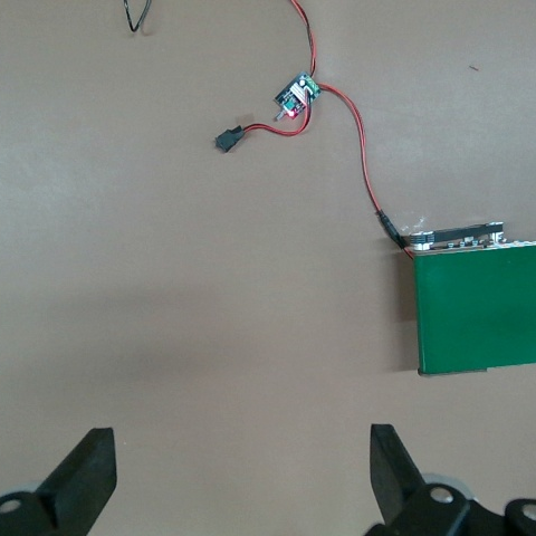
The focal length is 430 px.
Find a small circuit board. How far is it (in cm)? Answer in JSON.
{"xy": [293, 97], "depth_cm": 54.1}
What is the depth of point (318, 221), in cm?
57.7
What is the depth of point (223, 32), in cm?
53.9
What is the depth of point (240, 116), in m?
0.556
